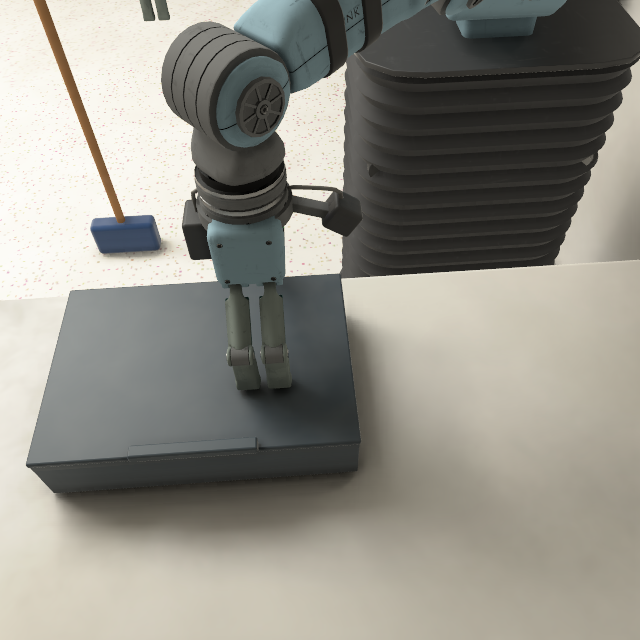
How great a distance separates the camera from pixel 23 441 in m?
0.54

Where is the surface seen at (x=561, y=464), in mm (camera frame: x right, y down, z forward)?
(209, 125, 513)

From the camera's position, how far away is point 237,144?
0.36 m

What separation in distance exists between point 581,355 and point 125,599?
0.46 meters

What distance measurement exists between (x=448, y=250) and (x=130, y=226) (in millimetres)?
1118

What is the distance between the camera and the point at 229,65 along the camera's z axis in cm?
32.7

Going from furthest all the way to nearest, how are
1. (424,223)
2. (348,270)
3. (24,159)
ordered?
(24,159) > (348,270) > (424,223)

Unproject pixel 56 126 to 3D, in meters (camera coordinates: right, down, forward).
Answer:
(-1.071, -0.787, 2.415)

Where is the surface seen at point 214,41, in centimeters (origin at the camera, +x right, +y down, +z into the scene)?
(-6.0, -15.9, 33.8)

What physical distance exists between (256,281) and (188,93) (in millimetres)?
143

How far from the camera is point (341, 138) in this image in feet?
7.64

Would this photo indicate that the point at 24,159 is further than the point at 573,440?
Yes

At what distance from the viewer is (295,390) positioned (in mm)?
497

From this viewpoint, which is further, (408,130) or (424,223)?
(424,223)

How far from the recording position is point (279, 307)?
0.45 metres

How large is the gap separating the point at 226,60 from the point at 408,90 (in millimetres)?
621

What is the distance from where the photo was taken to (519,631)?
17.06 inches

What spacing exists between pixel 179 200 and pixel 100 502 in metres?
1.75

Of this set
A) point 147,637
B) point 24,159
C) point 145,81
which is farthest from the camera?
point 145,81

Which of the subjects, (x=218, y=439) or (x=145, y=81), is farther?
(x=145, y=81)

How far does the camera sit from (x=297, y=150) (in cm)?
228.5

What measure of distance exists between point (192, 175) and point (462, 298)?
1.77 metres

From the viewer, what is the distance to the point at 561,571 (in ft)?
1.50
